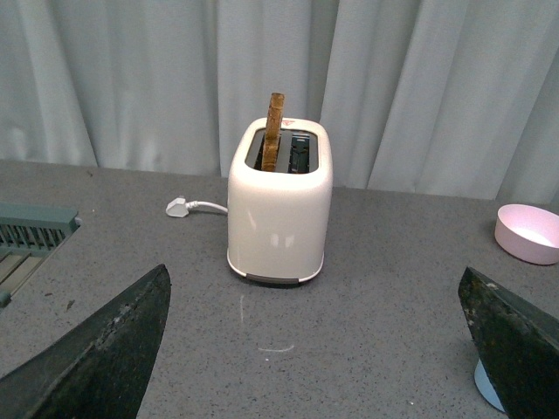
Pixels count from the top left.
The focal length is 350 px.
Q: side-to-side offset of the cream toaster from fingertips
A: left by 0.9 centimetres
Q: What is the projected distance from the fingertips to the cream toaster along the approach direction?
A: 27.7 centimetres
